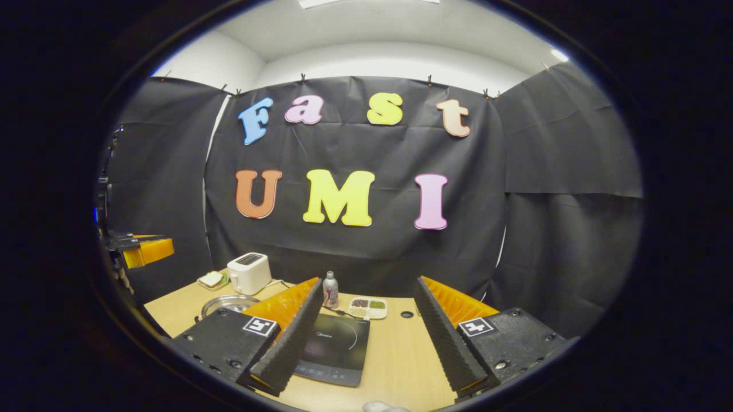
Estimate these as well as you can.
(1) What's the depth to the point at x=300, y=133 (centimeters)?
Solution: Approximately 94.0 cm
(2) How far into the scene is the point at x=512, y=251, counting from the camera (centimeters)?
Solution: Approximately 72.0 cm
(3) how far away is the point at x=250, y=154 from the camera in this shot
Answer in centimeters.
Solution: Approximately 94.2 cm
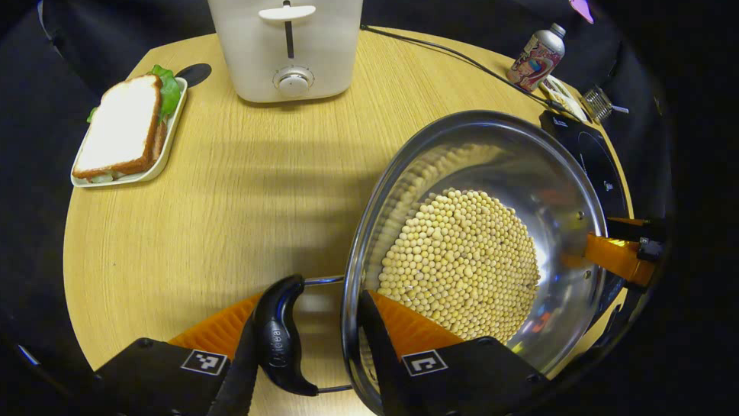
(4) What's the depth to the point at x=167, y=144 (centimeters)?
Solution: Approximately 15.2 cm
(5) How far into the scene is the point at x=183, y=80, counting from the camera (centimeters)?
Solution: Approximately 17.1 cm
(6) how far away is the point at x=264, y=74 from the camera in this shot
Answer in centimeters.
Solution: Approximately 16.1 cm
